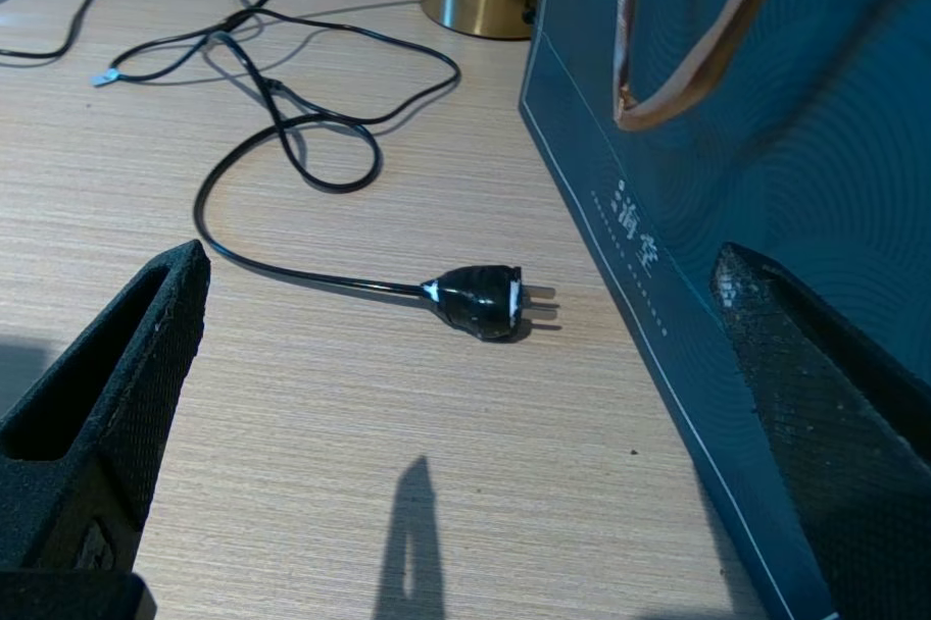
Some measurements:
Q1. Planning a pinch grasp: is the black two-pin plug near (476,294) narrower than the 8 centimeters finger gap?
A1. yes

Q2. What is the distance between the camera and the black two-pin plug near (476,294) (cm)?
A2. 29.2

